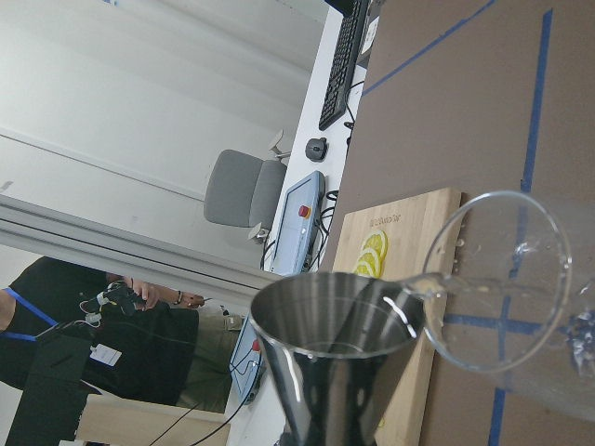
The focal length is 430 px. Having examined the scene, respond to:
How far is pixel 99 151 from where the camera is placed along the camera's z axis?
244.5cm

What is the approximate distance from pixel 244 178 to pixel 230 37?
840 millimetres

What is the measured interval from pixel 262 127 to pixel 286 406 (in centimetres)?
273.6

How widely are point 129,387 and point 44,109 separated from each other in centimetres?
168.9

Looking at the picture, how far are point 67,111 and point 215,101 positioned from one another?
0.840m

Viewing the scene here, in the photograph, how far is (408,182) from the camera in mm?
574

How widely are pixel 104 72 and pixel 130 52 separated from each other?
198mm

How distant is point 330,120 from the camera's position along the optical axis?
1218 millimetres

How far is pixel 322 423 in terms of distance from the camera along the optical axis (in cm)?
17.1

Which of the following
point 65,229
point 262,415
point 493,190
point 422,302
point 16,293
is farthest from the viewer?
point 16,293

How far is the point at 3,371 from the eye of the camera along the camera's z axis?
1.425 meters

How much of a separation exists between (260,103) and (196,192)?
0.737 metres

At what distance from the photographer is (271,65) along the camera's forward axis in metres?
2.559

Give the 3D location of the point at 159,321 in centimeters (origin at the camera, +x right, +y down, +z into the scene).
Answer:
(-51.9, 36.2, 162.1)

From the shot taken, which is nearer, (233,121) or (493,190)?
(493,190)

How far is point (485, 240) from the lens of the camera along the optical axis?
0.166m

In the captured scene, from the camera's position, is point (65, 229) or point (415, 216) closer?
point (415, 216)

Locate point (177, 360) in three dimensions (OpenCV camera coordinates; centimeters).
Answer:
(-44.1, 49.5, 157.9)

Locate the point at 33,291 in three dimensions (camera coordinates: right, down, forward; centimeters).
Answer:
(-92.1, 23.0, 150.5)

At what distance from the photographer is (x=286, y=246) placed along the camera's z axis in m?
1.174

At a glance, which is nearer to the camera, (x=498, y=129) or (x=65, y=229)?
(x=498, y=129)

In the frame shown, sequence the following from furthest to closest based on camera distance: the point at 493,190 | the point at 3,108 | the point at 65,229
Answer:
the point at 3,108
the point at 65,229
the point at 493,190

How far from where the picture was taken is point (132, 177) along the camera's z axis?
248.8cm
